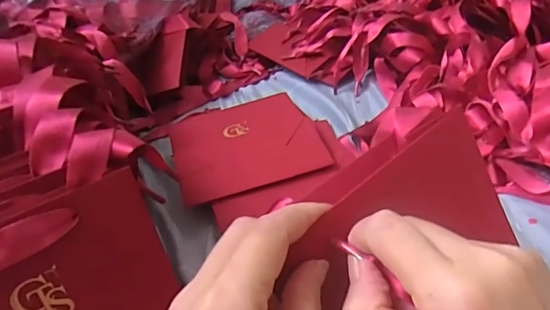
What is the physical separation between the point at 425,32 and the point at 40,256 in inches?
18.88

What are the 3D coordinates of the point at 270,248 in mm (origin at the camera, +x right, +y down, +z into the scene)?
(-2, 38, 179)

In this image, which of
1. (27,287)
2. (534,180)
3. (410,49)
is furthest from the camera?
(410,49)

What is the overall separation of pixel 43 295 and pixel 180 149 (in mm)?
220

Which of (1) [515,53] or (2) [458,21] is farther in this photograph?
(2) [458,21]

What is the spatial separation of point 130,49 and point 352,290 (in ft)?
1.454

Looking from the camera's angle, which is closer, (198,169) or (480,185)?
(480,185)

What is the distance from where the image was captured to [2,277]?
233 millimetres

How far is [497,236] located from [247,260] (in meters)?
0.153

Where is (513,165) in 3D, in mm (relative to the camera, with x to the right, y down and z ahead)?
(218, 10, 411)

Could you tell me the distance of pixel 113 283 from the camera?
0.874ft

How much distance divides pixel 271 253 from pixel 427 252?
2.37 inches

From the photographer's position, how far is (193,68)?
2.072ft

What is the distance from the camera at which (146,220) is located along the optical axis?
10.72 inches

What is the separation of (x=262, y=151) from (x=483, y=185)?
221mm

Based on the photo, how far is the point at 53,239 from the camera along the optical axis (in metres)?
0.241

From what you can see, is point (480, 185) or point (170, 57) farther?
point (170, 57)

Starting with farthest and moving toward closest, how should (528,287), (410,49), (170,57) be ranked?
(170,57), (410,49), (528,287)

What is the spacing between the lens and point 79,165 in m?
0.244

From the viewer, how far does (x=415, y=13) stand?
1.819ft

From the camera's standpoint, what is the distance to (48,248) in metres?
0.242

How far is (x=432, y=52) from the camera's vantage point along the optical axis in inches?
20.11

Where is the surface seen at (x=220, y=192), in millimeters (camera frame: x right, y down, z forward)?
(-48, 33, 393)
